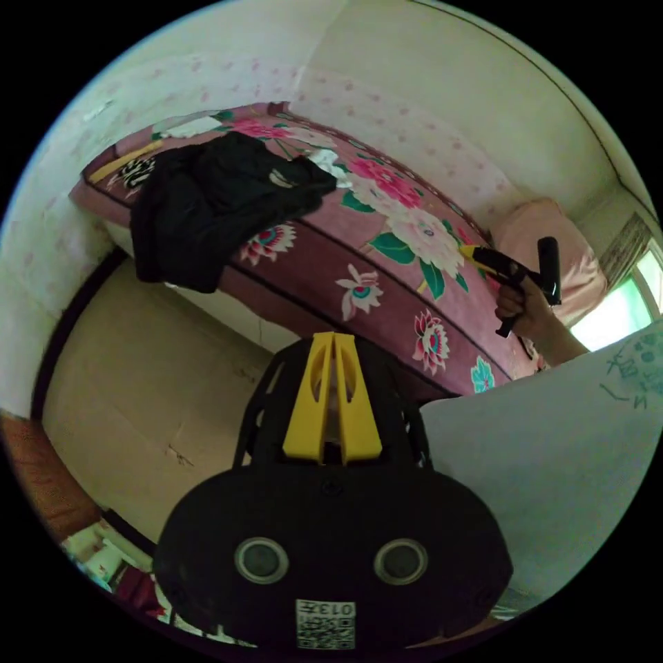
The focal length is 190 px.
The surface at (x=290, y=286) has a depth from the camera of 39.4 centimeters.
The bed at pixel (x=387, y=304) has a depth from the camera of 46.9 centimeters.
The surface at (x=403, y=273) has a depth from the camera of 54.8 centimeters.
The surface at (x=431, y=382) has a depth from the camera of 44.4 centimeters.
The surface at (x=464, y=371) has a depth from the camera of 50.5 centimeters.
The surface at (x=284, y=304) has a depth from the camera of 39.2 centimeters.
